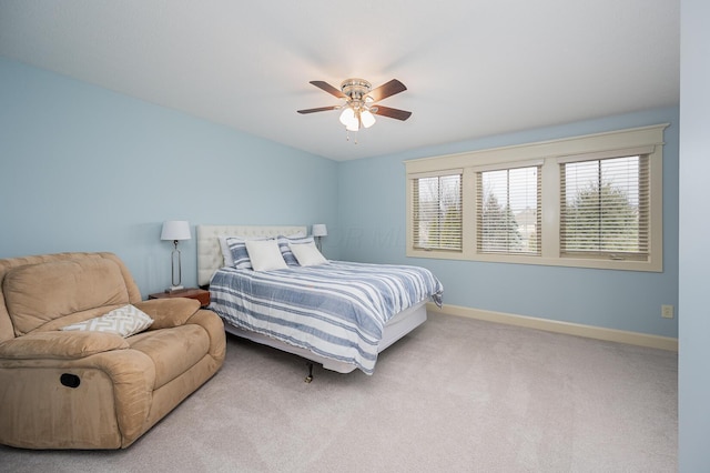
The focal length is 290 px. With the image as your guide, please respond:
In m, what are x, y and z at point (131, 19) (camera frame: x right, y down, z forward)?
(-1.39, -1.35, 1.79)

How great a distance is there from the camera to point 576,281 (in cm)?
350

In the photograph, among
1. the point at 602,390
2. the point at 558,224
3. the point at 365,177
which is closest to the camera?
the point at 602,390

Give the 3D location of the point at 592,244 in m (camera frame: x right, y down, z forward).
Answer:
(2.85, 0.10, 3.44)

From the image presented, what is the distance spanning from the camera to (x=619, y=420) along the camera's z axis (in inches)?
74.7

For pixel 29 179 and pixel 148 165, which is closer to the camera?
pixel 29 179

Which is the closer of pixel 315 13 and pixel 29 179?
pixel 315 13

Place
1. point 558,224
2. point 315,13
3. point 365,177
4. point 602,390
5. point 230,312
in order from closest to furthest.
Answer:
point 315,13 < point 602,390 < point 230,312 < point 558,224 < point 365,177

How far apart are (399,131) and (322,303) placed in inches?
101

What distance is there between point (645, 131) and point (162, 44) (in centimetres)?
461

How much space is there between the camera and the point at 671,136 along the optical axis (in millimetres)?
3000

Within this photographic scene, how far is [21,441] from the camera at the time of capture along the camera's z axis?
1571 mm

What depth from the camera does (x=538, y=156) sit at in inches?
144

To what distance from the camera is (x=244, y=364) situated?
105 inches

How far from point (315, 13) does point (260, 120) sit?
198 cm

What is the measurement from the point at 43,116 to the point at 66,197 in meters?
0.66

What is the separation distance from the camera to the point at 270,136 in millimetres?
4082

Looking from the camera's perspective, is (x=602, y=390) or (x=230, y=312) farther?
(x=230, y=312)

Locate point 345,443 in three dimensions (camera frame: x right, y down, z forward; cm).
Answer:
(-6, 122, 169)

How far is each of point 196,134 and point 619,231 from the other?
16.5ft

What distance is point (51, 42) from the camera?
2.02m

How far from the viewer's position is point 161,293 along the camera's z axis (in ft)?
9.77

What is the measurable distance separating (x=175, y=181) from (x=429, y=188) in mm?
3482
